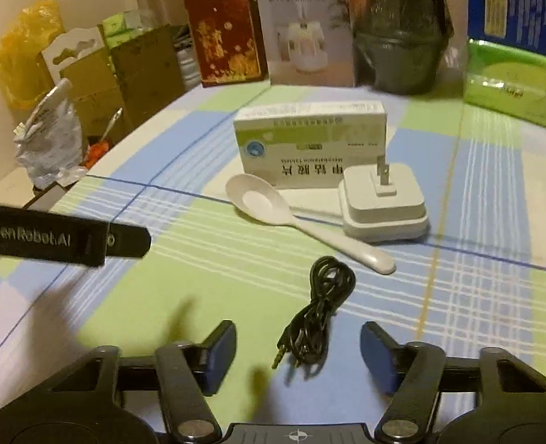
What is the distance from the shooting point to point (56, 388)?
2.42 inches

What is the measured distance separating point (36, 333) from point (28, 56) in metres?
1.31

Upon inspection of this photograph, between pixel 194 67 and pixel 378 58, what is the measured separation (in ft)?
3.73

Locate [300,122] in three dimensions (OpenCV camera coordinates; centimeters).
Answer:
(2.0, -7.6, 25.8)

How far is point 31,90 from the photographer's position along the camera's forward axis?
107.9 centimetres

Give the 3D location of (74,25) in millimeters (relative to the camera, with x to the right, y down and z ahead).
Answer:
(-979, -967, 1292)

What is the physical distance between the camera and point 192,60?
4.285 ft

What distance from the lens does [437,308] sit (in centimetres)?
18.8

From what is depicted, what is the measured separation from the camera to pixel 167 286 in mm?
237

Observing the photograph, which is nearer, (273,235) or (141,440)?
(141,440)

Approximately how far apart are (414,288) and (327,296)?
56 millimetres

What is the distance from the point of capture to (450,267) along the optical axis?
209mm

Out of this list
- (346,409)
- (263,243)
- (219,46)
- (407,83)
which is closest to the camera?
(346,409)

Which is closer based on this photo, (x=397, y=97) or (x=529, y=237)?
(x=529, y=237)

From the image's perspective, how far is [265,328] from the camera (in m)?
0.20

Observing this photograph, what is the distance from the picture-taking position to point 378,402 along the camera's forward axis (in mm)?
152

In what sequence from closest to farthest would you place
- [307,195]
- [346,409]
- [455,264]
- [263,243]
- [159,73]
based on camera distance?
[346,409]
[455,264]
[263,243]
[307,195]
[159,73]

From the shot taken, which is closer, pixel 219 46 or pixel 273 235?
pixel 273 235

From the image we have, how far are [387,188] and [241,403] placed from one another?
167 mm

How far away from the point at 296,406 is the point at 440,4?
45.4cm

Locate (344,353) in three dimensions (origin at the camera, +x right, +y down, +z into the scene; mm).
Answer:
(39, 71, 178)

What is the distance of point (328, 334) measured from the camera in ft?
0.62

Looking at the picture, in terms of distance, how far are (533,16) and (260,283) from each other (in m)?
0.41
